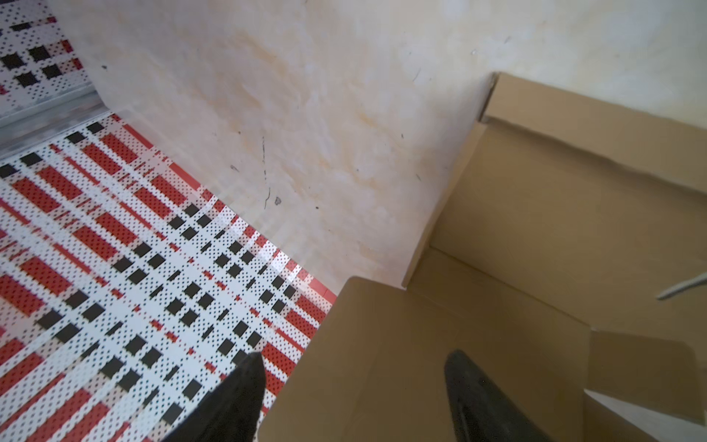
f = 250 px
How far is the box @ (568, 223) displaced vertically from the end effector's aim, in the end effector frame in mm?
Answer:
Up 16 mm.
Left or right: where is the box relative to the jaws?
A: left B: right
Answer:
B
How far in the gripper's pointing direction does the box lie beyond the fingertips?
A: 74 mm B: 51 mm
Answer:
A
